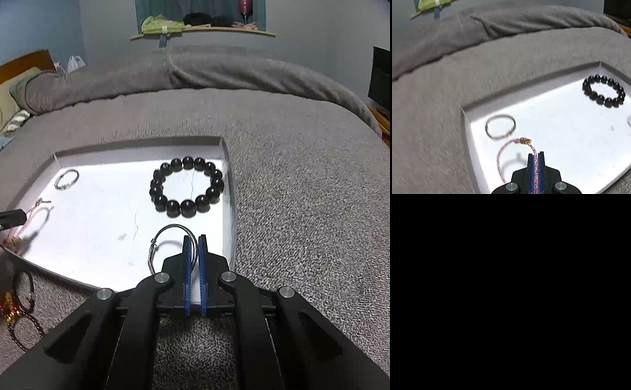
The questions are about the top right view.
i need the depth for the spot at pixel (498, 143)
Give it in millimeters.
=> 193 mm
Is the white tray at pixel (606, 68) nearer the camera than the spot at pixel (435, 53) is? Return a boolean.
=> true
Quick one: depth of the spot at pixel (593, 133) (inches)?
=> 6.9 in
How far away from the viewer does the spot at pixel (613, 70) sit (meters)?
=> 0.242 m
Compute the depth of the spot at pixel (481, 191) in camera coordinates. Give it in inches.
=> 4.9 in
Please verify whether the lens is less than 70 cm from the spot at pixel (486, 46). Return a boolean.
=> true
